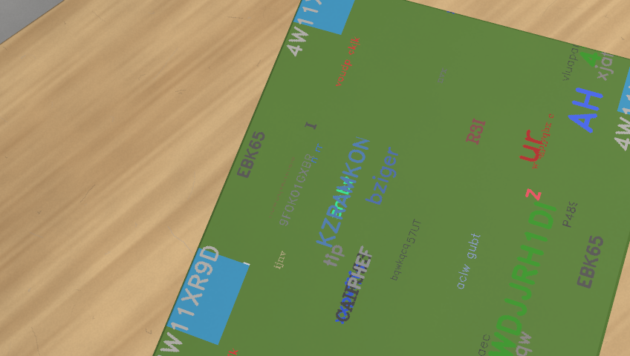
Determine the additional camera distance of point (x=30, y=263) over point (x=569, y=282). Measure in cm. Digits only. 12
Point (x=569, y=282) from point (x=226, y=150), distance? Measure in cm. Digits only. 17
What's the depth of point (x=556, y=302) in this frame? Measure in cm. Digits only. 22
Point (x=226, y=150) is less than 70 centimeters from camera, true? yes
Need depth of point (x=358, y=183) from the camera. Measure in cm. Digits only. 23
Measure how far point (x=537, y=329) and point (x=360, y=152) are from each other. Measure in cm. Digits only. 7
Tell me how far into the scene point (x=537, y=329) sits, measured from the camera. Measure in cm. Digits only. 21
